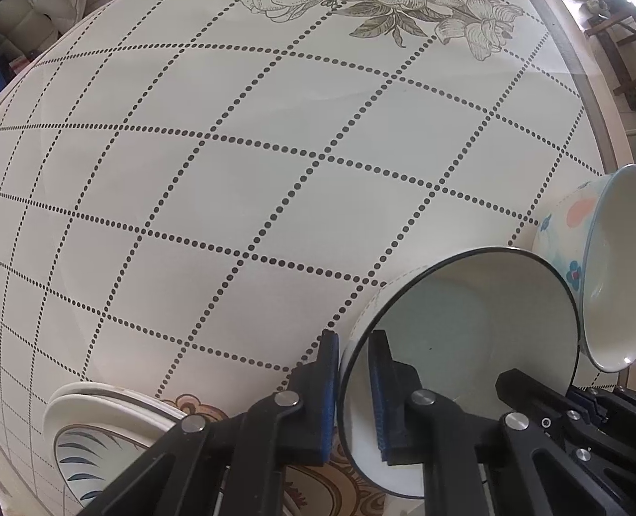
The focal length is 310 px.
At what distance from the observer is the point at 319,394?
8.3 centimetres

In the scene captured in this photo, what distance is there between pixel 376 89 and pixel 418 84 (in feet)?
0.084

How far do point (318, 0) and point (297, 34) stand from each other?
32mm

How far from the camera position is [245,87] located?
0.477ft

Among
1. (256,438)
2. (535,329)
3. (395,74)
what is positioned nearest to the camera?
(256,438)

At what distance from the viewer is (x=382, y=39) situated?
0.142m

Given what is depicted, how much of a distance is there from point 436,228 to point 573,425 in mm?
122

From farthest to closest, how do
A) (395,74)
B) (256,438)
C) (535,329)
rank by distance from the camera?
(395,74), (535,329), (256,438)

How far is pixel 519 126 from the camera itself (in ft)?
0.484

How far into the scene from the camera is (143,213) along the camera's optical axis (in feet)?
0.499

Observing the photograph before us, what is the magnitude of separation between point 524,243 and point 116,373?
0.910 feet

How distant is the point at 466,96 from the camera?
0.146 m

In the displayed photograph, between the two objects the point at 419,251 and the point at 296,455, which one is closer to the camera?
the point at 296,455

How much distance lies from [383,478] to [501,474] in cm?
6.6

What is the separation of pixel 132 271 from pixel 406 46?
8.15 inches

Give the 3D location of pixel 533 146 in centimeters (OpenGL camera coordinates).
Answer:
(13.5, 7.2, -14.9)

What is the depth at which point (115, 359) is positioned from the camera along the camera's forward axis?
0.527ft

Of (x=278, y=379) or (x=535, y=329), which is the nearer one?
(x=535, y=329)

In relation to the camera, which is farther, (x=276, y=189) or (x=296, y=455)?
(x=276, y=189)

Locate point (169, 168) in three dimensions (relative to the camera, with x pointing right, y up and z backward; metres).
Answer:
(-0.083, 0.049, -0.150)

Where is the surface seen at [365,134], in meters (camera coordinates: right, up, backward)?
(0.024, 0.065, -0.149)

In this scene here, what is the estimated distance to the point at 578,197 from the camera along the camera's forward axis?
0.362 feet

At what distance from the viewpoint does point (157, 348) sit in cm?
16.0
